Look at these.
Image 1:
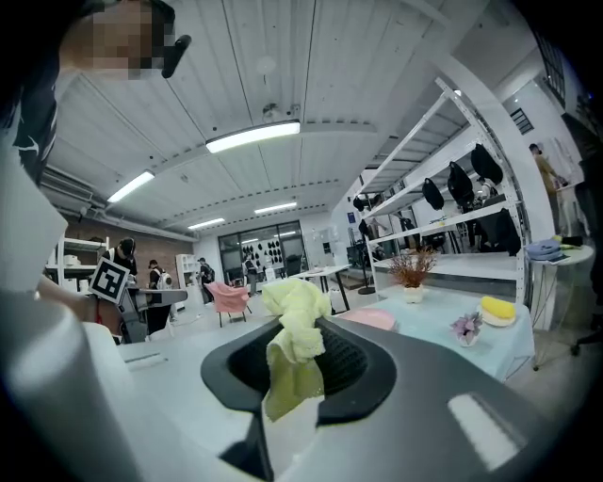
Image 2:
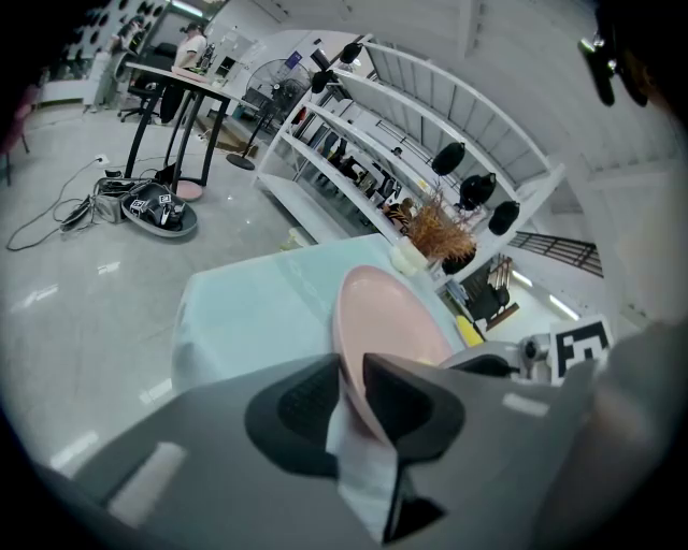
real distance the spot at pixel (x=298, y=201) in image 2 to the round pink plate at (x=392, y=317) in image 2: 1.6 metres
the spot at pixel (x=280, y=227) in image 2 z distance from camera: 1.4 metres
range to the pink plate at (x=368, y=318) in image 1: 0.6 metres
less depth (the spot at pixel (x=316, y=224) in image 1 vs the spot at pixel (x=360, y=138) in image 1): The spot at pixel (x=360, y=138) in image 1
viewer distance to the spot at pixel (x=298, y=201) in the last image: 1.6 metres
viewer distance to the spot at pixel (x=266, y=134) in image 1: 1.5 metres
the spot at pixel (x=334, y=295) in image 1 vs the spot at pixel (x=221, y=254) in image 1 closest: The spot at pixel (x=334, y=295) in image 1
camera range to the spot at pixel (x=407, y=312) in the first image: 0.5 metres
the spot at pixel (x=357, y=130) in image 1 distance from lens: 1.8 metres
